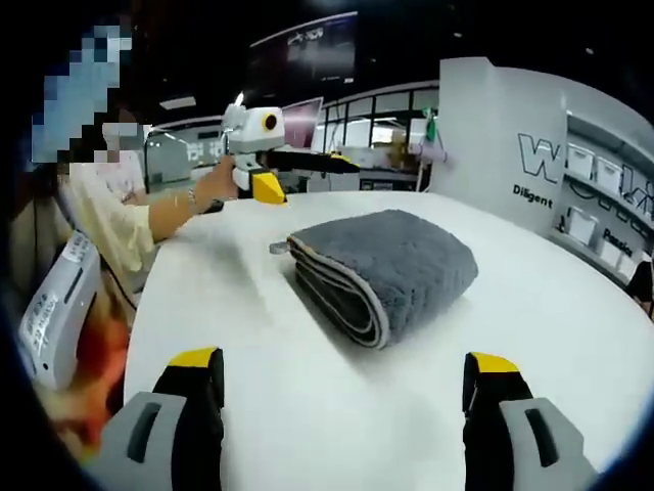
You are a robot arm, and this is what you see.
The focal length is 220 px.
[INFO] farther target (pixel 425,97, pixel 204,204): Pixel 425,97.
[INFO] measured depth of pixel 265,190: 191 millimetres.
[INFO] depth reading for pixel 447,313: 217 millimetres.
[INFO] measured distance pixel 404,266 to pixel 447,313: 96 millimetres.
[INFO] more remote of pixel 293,132 and pixel 404,266: Pixel 293,132.
[INFO] measured depth of pixel 234,227: 406 millimetres.
